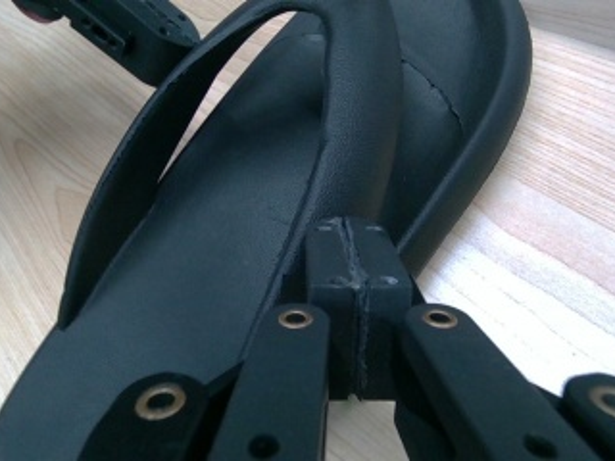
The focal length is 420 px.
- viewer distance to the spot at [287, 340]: 6.5 cm
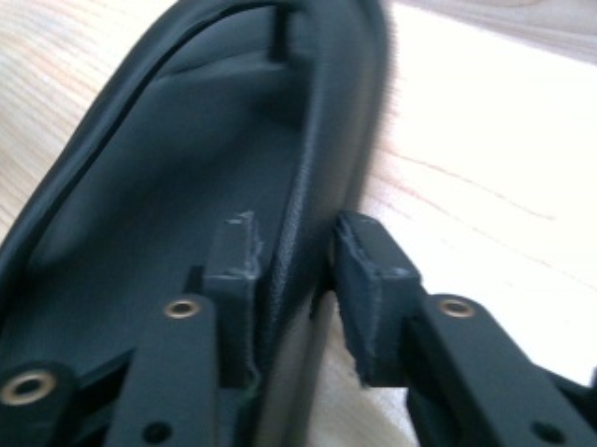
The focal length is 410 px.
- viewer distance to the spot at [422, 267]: 13.4 cm
